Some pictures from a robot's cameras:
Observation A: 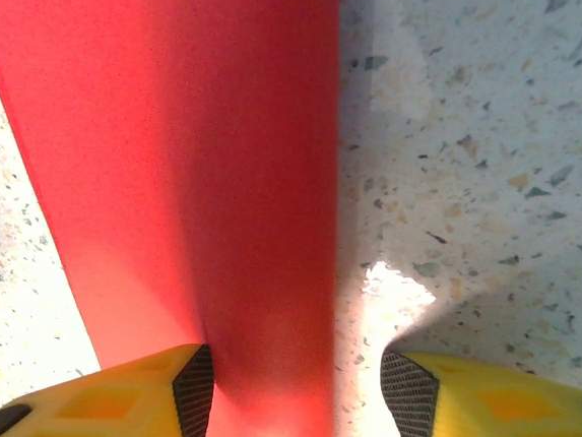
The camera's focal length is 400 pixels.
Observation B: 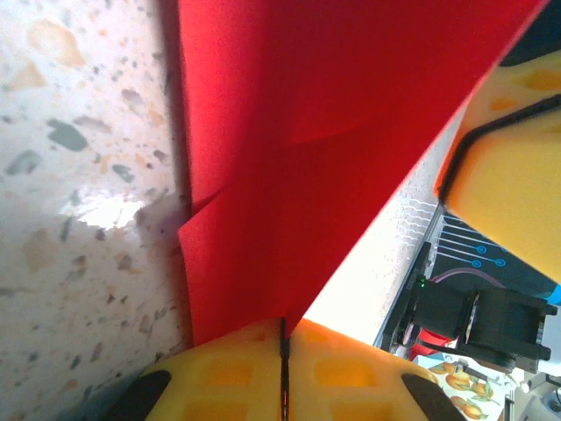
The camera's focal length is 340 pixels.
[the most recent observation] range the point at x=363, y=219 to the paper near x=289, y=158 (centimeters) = 2.4
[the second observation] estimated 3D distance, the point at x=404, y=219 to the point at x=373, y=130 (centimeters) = 22.4
